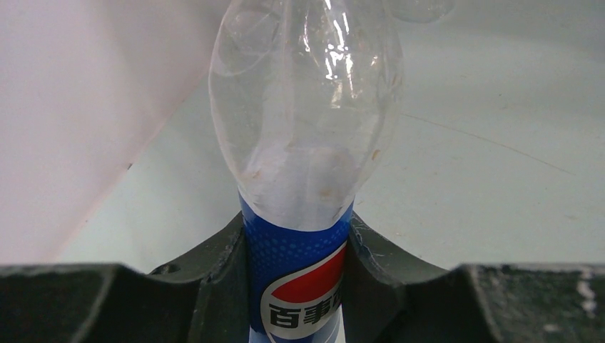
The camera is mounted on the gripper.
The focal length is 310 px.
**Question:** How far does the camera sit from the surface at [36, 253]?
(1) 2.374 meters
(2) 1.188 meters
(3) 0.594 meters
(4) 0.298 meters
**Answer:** 3

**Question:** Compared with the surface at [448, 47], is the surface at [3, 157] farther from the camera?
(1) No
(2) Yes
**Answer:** 2

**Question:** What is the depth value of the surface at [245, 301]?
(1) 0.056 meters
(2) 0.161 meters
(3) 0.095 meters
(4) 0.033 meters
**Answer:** 3

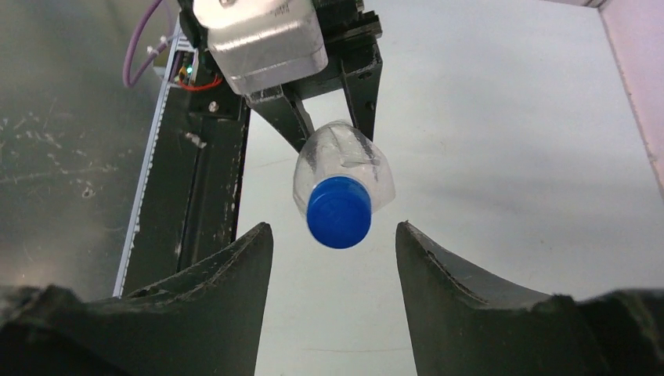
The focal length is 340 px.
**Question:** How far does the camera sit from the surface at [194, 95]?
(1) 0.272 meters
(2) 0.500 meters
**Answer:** 2

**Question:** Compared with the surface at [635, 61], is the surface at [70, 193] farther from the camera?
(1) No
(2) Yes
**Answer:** 1

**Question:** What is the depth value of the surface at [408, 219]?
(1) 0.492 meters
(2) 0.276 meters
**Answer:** 1

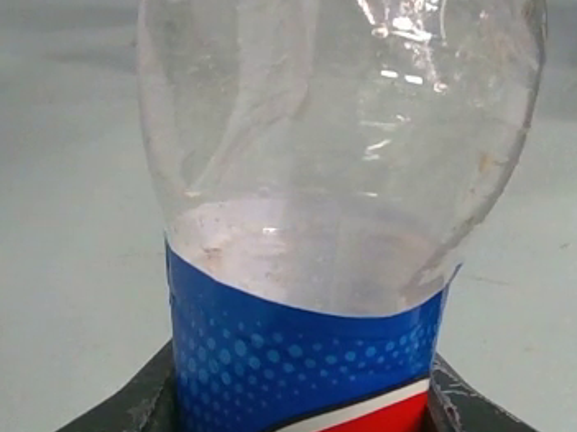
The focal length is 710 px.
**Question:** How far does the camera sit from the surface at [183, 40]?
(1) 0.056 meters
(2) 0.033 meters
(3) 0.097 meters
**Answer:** 3

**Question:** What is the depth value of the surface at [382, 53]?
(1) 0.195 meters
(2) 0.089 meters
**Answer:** 2

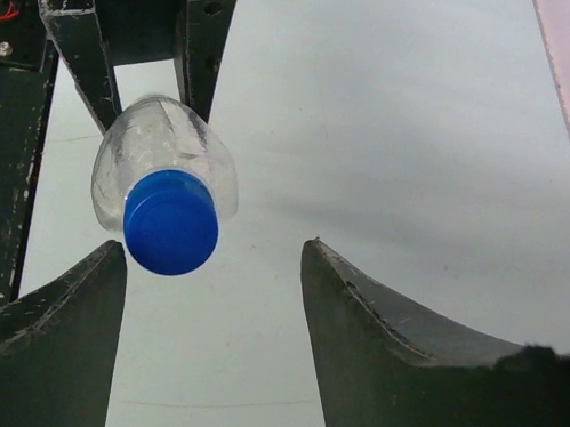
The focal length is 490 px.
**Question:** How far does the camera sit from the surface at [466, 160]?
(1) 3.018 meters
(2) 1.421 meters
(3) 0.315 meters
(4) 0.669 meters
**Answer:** 4

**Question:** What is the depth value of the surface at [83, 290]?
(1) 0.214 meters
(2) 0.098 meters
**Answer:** 2

